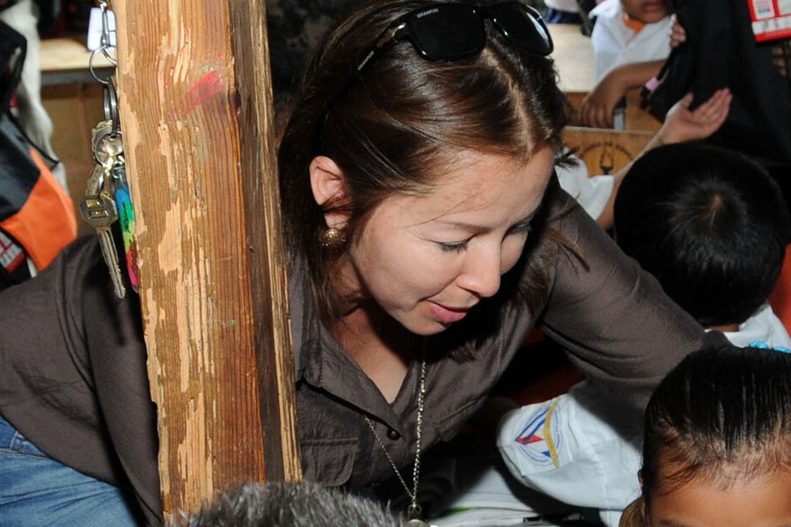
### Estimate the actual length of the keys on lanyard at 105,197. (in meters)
0.10 meters or so.

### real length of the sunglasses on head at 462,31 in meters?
0.13 meters or so.

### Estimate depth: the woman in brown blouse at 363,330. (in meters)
I'd estimate 1.97 meters.

